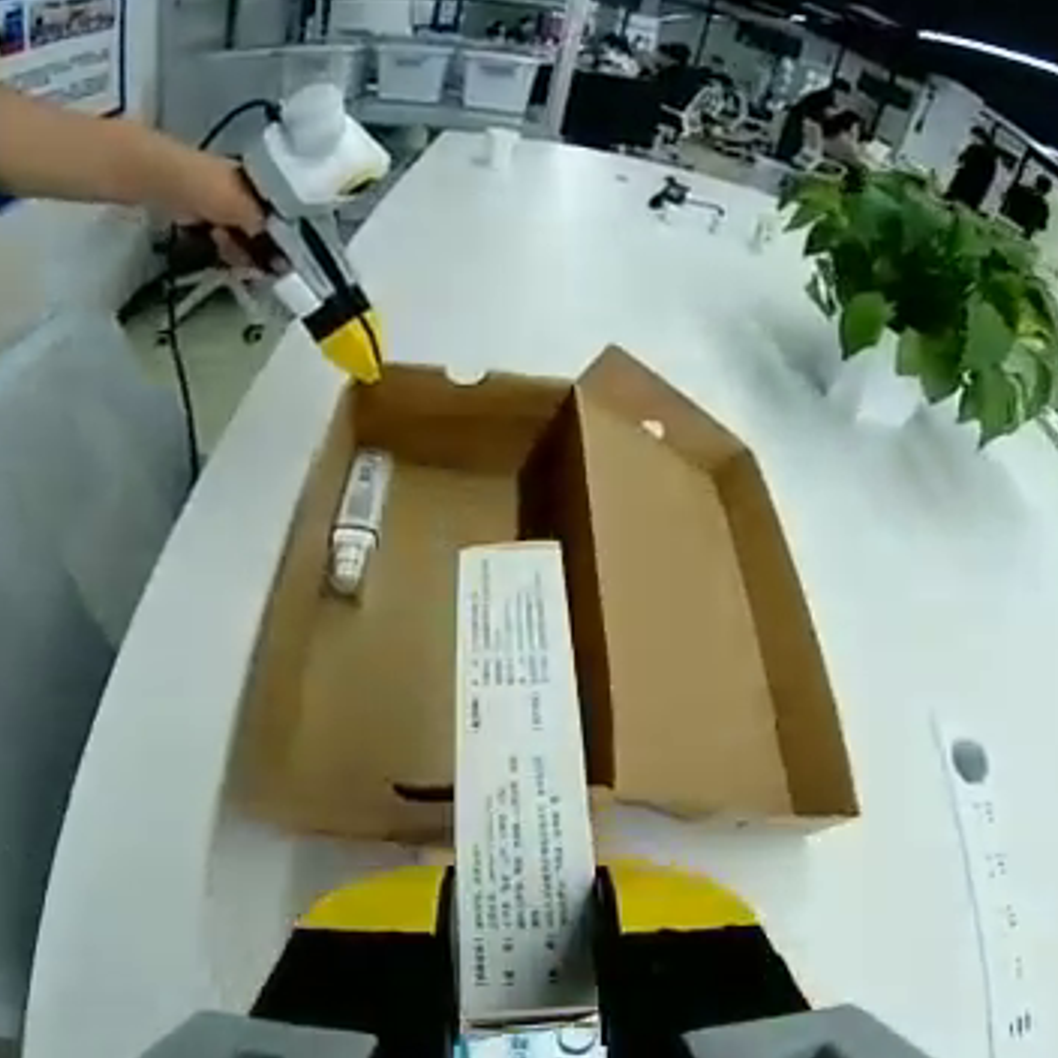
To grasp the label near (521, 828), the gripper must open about 26 mm.
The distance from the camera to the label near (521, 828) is 115 mm.
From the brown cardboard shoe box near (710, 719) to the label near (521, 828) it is 227 mm.
